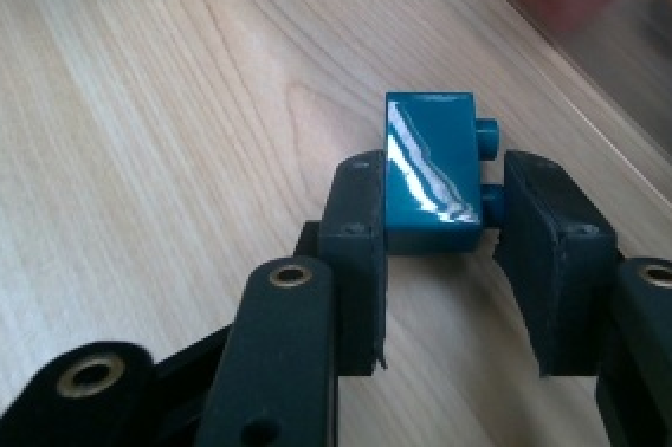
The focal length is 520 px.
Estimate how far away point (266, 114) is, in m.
0.13
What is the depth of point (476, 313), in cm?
10.6
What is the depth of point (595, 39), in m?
0.14
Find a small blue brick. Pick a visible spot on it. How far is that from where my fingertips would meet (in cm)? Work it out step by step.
Where the fingertips would meet: at (443, 192), depth ≈ 11.2 cm
Small blue brick: at (441, 143), depth ≈ 9.3 cm
Forward = object depth − fingertip depth = 9.3 − 11.2 = -1.9 cm
Right of the fingertips ≈ -0.2 cm
Down from the fingertips ≈ -1.0 cm
Distance = √(forward² + right² + down²) = √((-1.9)² + (-0.2)² + (-1.0)²) = 2.2 cm
